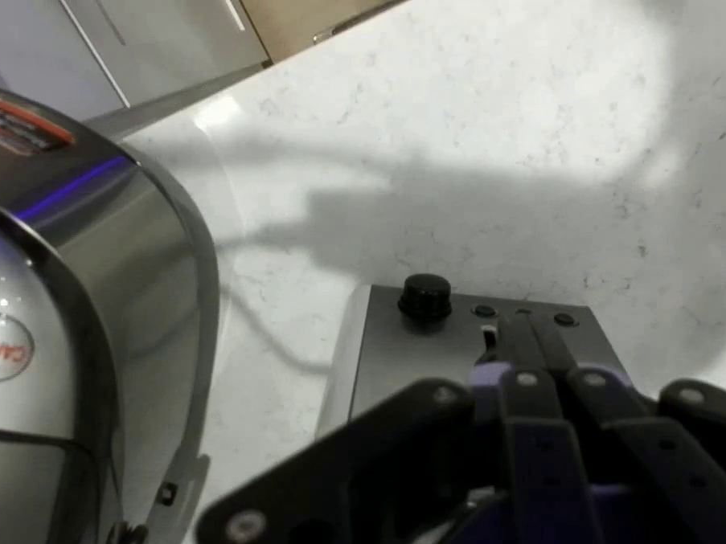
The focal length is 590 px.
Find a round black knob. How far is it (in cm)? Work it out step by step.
Location: (424, 304)
Edge pixels: (400, 297), (449, 297)
Apparent size = 449 - 400 = 49 px
Real size ~ 2.6 cm
Depth = focal length * real size / apparent size = 590 * 2.6 / 49 = 31.3 cm
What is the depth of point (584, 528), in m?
0.076
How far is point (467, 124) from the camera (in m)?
0.328
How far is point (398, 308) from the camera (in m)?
0.325
